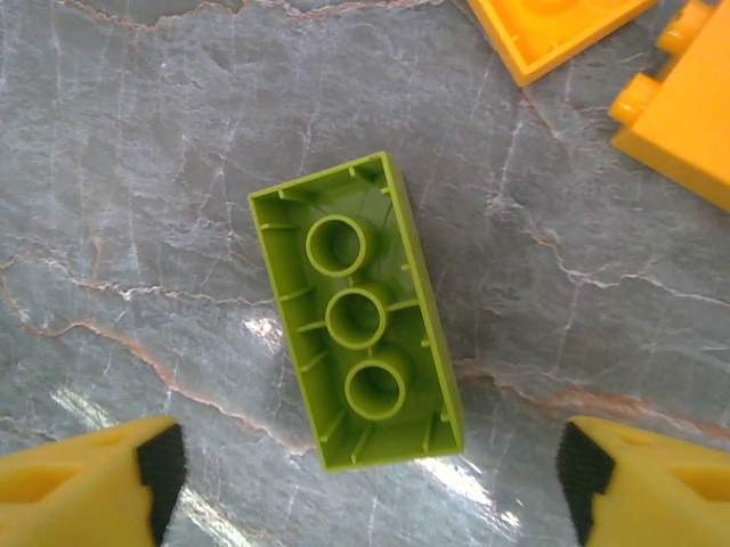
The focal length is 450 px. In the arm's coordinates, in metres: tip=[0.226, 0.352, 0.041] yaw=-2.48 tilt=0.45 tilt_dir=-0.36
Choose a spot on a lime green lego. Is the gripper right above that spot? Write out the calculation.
Lime green lego: pixel (358, 312)
Where the gripper would land: (378, 425)
Gap right in the picture: about -0.006 m
Gap up in the picture: about 0.024 m
Picture right, in the arm's axes = (cos(yaw), sin(yaw)) = (cos(-2.48), sin(-2.48)) = (-0.789, -0.614)
Picture up, in the arm's axes = (-sin(yaw), cos(yaw)) = (0.614, -0.789)
Move = gap right * picture right + gap up * picture up = -0.006 * (-0.789, -0.614) + 0.024 * (0.614, -0.789) = (0.019, -0.015) m
Goal = tip + move = (0.226, 0.352) + (0.019, -0.015) = (0.245, 0.337) m
Length of the move = sqrt(0.019^2 + (-0.015)^2) = 0.024 m
Lined up (within 0.02 m)? 0.024 >= 0.02, so no
